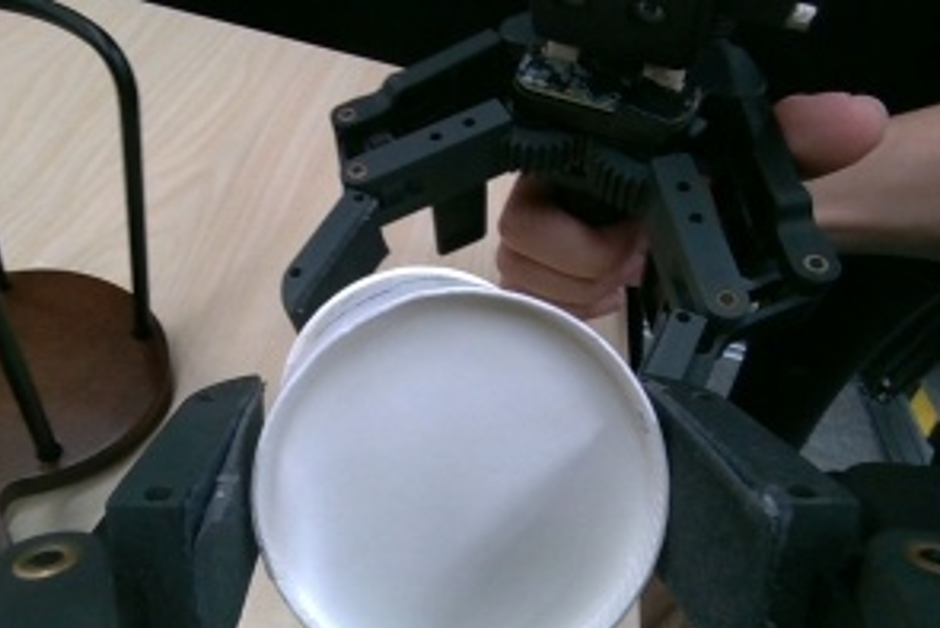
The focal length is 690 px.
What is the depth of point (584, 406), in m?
0.086
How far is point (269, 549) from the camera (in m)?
0.085
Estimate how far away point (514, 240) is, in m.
0.223
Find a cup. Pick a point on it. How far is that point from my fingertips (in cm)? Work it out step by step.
Where the fingertips would meet: pixel (441, 428), depth ≈ 11.4 cm
Cup: pixel (460, 486), depth ≈ 8.7 cm
Forward = object depth - fingertip depth = 8.7 - 11.4 = -2.7 cm
Right of the fingertips ≈ 0.0 cm
Down from the fingertips ≈ 0.5 cm
Total distance = sqrt(forward^2 + right^2 + down^2) = sqrt((-2.7)^2 + 0.0^2 + 0.5^2) = 2.7 cm
